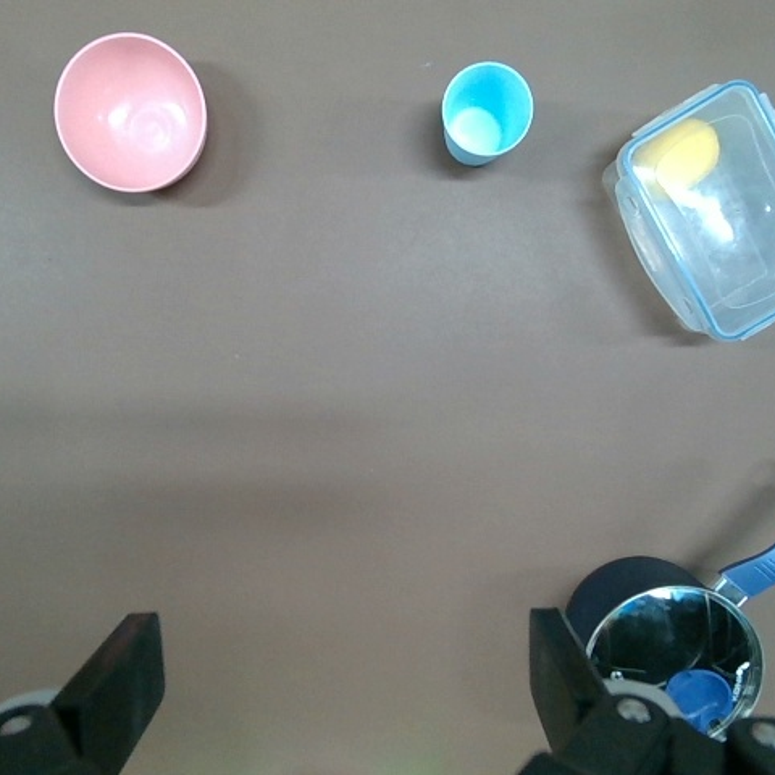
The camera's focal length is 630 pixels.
Q1. Output the position of the blue cup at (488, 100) relative to the camera: x, y, z in centimetres, axes x right, y down, z forward.
A1. [9.1, -26.6, 57.2]

